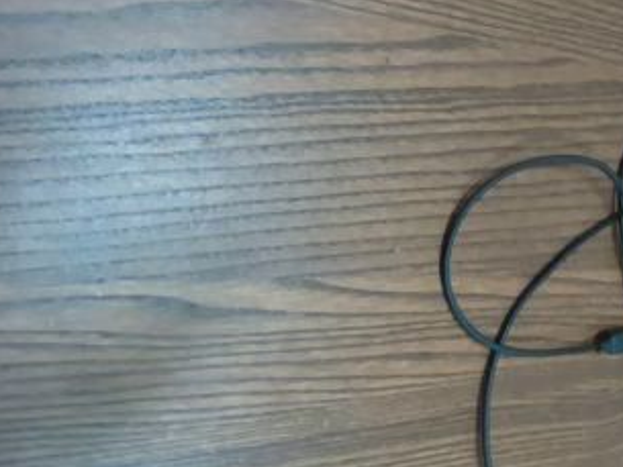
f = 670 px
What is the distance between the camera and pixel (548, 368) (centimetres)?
36.2 centimetres
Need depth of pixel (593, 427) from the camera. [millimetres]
379 millimetres
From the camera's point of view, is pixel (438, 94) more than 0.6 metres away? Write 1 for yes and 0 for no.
0
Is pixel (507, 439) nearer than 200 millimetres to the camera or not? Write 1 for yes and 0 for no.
0
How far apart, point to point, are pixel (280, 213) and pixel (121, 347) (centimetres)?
8.6 centimetres
